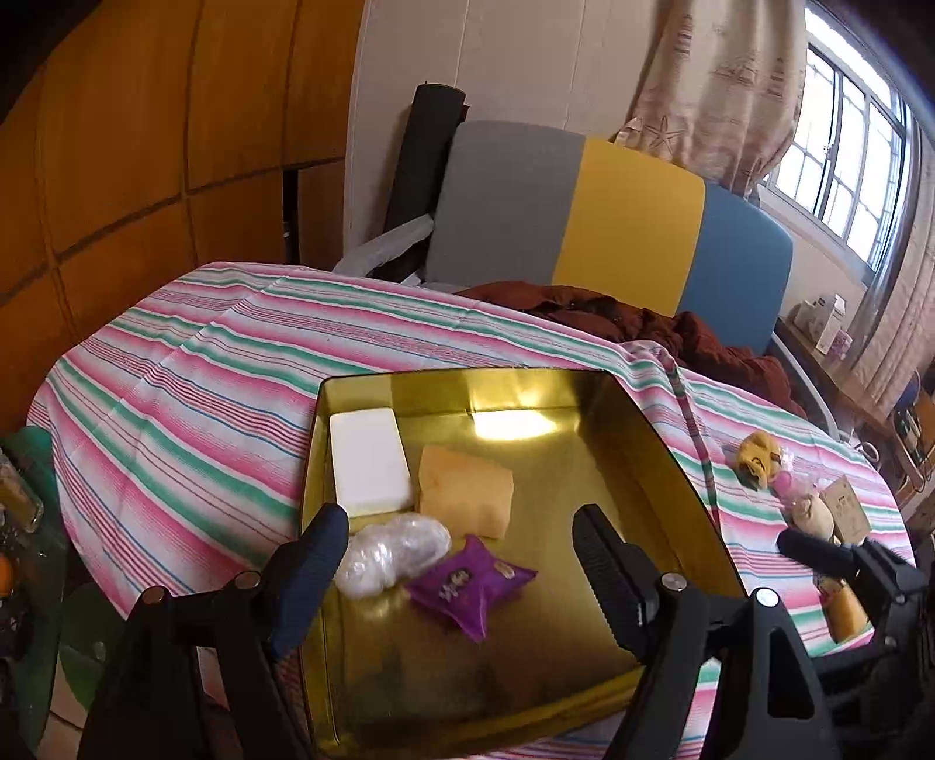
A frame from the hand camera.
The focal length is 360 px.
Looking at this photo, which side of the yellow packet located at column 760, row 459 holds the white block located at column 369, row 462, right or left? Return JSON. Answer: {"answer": "left"}
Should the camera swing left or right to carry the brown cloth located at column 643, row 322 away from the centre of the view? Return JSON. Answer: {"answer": "left"}
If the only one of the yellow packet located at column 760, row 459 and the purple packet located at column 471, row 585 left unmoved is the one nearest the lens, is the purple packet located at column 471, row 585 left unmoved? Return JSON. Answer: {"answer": "yes"}
